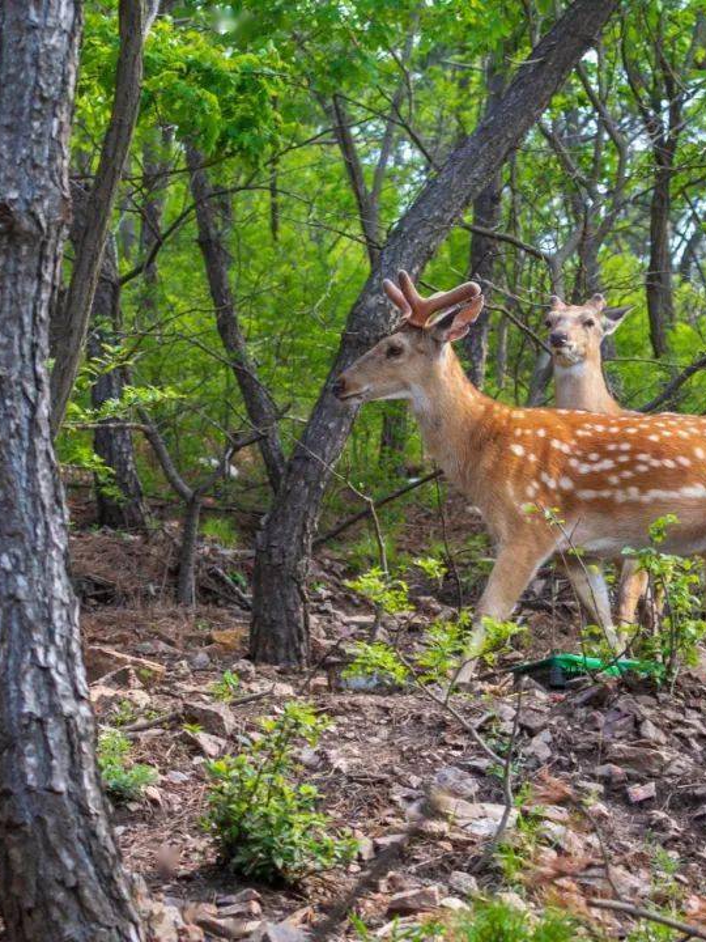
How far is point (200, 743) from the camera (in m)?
6.637
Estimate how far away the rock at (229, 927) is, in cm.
492.6
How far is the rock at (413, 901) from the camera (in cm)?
513.3
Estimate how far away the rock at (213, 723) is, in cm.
687.1
